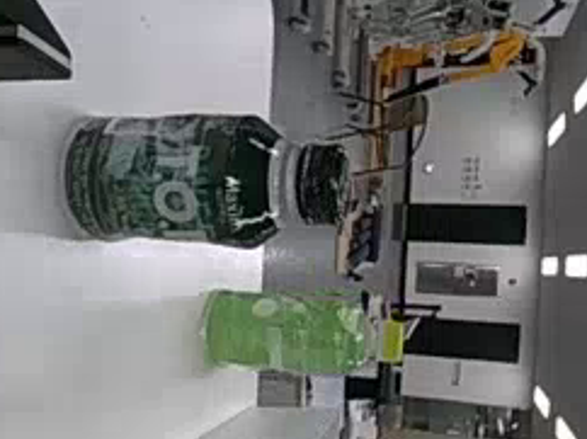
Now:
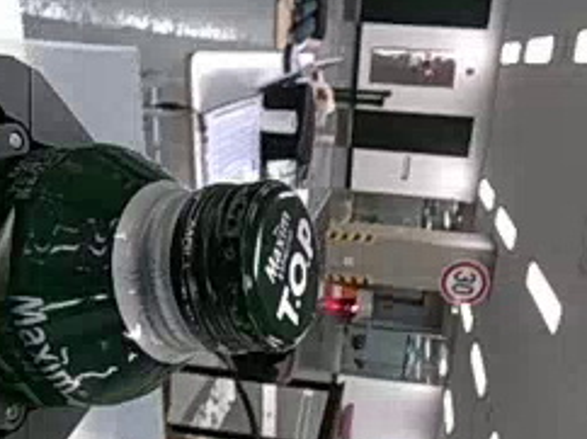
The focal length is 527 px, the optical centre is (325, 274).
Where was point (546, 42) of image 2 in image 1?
[583, 259]
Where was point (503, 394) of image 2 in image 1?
out of view
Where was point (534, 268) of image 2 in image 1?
out of view
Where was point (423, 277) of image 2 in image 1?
out of view
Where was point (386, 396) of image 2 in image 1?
out of view
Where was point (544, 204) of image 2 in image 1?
out of view
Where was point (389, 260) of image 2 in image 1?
out of view
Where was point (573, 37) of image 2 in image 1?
out of view
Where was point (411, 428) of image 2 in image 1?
out of view
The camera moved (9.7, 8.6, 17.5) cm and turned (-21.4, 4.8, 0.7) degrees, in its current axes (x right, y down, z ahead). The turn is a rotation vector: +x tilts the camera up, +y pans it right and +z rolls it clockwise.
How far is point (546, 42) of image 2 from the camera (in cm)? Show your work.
In image 1: (583, 259)
Lens distortion: small
Corrected for the turn = (583, 259) rotated by (21.4, -4.8, -0.7) degrees = (548, 51)
Disparity in y = 51 - 42 = 9 px, too small to triangulate
Estimated depth ≈ 648.7 cm
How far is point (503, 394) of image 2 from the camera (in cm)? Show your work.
In image 1: out of view, so can't triangulate
Estimated depth ≈ 652.0 cm
